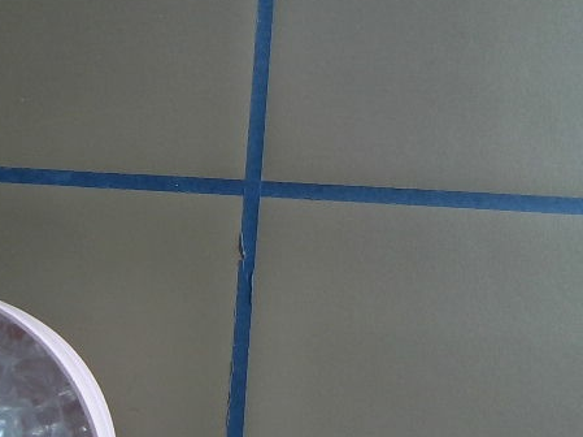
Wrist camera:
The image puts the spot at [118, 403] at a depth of 36 cm.
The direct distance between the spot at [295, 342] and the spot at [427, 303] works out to 8 cm.
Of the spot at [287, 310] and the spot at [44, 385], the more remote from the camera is the spot at [287, 310].
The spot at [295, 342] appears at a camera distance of 37 cm.
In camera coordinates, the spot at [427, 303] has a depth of 37 cm.
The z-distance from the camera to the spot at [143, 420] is 36 cm.
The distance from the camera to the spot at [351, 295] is 37 cm.
